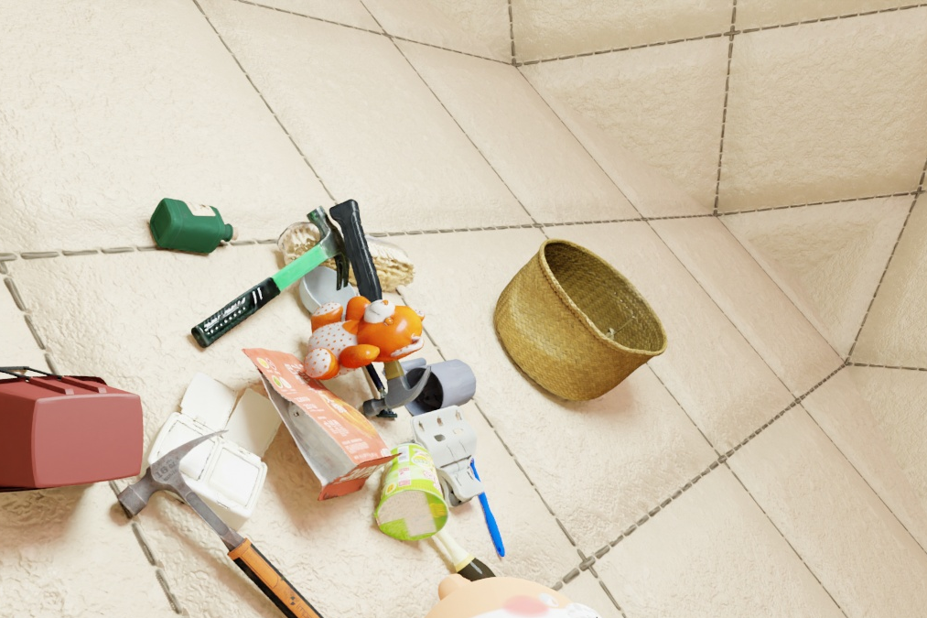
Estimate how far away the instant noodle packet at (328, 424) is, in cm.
111.9
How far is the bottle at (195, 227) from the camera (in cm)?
126.9
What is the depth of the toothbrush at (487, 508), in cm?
129.6
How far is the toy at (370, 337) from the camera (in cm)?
119.8
